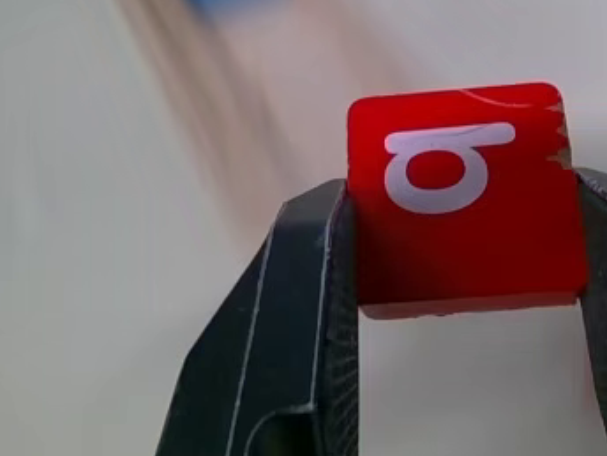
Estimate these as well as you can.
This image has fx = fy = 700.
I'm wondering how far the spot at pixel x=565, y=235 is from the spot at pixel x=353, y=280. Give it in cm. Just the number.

2.9

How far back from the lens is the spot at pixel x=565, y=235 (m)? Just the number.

0.090

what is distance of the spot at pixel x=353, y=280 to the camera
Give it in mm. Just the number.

89

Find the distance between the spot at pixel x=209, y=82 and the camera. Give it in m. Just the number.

0.218

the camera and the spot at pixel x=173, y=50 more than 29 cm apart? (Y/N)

N

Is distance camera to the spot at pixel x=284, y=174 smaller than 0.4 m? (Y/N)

Y

